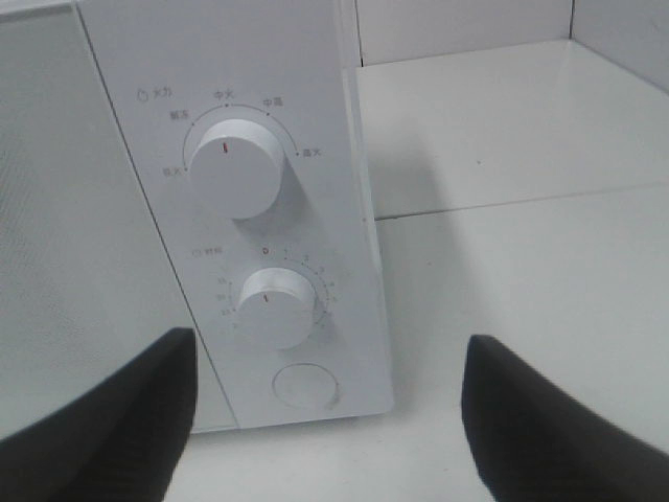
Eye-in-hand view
For my lab report, what is the width of the round button seen at <237, 159>? In cm, please. Leave out the unit.
4
